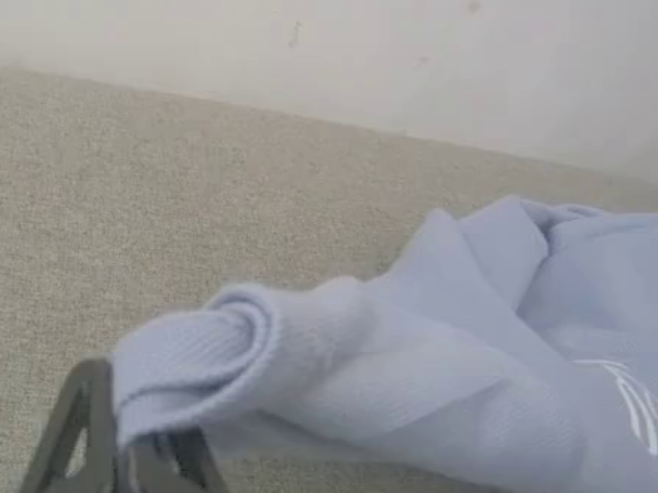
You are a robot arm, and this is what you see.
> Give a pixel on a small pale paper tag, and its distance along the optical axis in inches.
Not visible.
> Where in the image can you see a rolled hem?
(x=211, y=352)
